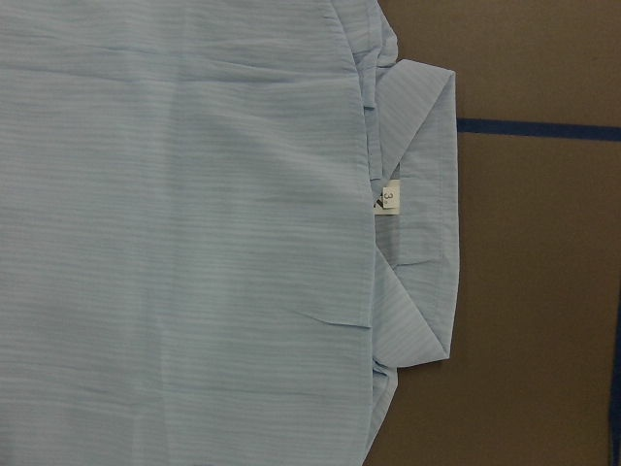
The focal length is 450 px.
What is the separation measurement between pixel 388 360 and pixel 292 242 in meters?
0.108

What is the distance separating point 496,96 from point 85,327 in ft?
1.147

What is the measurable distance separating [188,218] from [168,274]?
4.5 cm

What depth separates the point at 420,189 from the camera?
32.1 centimetres

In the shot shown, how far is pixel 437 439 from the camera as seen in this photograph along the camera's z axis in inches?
12.41

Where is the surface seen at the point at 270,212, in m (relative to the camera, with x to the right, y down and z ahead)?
(-0.031, -0.014, 0.332)

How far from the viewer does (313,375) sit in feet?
1.061

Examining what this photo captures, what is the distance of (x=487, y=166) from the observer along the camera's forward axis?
31.7cm

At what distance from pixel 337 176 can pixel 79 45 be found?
235 millimetres

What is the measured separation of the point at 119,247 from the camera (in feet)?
1.134

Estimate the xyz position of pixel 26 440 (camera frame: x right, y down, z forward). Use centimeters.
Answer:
(-22.1, 16.2, 34.6)

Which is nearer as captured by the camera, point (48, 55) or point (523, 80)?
point (523, 80)

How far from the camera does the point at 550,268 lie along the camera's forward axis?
31.0 centimetres

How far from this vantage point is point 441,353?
1.016 ft

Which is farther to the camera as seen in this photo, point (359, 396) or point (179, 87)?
point (179, 87)

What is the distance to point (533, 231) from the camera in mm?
312

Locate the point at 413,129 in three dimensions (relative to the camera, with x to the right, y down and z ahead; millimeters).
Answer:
(73, -73, 322)

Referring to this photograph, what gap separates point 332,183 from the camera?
0.327 meters

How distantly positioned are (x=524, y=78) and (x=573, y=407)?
0.755 feet

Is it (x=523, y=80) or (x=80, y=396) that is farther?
(x=80, y=396)

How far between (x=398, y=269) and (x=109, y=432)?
9.87 inches
